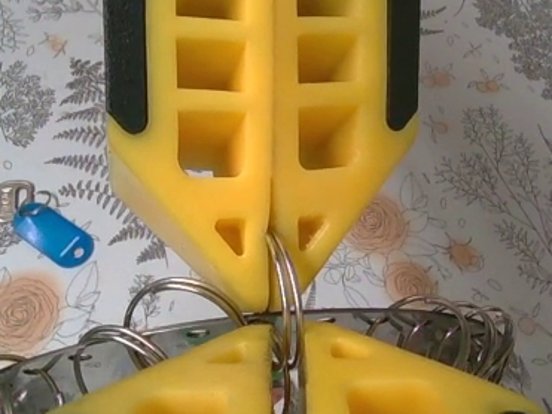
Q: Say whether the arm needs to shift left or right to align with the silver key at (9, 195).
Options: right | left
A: left
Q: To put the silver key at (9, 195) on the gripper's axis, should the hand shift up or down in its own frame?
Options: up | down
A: down
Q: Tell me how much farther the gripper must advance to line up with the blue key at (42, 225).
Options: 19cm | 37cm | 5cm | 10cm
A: 19cm
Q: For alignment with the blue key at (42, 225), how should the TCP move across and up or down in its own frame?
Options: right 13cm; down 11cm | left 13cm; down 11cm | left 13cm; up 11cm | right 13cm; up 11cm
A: left 13cm; down 11cm
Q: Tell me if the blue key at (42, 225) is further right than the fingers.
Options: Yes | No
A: No
